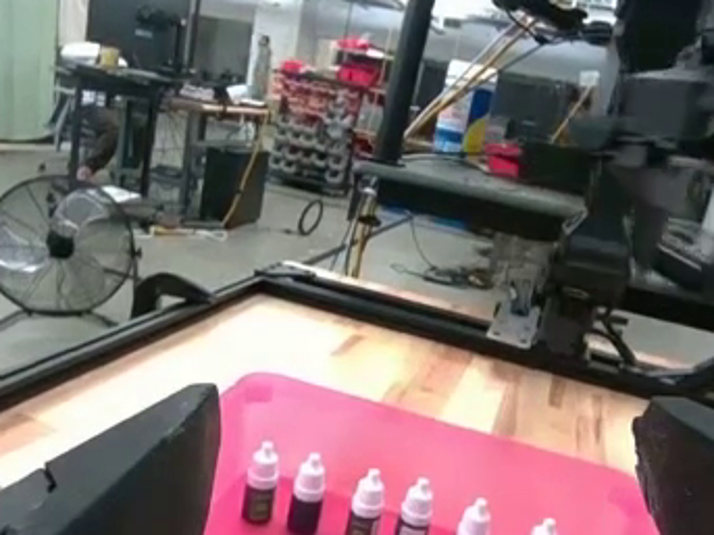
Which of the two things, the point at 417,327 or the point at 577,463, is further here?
the point at 417,327

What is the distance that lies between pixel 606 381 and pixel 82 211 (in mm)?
2260

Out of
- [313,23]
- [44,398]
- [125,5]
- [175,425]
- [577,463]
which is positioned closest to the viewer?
[175,425]

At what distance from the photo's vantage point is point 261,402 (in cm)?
46.5

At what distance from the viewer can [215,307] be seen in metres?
0.839

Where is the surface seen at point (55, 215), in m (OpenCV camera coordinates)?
(-1.139, -0.194, 2.580)

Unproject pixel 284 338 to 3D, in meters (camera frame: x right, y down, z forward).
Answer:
(-0.086, 0.085, 0.806)

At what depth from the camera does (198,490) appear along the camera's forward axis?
0.095m

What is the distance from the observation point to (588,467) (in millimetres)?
412

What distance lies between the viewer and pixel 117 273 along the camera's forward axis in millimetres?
2679

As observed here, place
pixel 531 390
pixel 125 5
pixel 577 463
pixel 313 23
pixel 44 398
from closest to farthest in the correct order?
pixel 577 463 → pixel 44 398 → pixel 531 390 → pixel 125 5 → pixel 313 23

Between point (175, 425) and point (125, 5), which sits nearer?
point (175, 425)

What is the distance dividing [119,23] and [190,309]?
3.367m

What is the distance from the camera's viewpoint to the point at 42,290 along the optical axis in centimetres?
261.6

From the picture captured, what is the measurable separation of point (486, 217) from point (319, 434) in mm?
652

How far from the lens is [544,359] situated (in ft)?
2.864

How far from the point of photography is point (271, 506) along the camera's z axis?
426 millimetres

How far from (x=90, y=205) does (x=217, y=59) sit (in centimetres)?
230.0

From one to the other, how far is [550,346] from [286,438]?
53.6cm

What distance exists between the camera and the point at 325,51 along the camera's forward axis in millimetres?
4964

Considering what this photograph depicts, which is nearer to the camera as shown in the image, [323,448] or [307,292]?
[323,448]

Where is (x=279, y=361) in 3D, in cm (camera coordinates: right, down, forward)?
(-8.4, 10.4, 74.2)

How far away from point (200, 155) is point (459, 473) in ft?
12.730
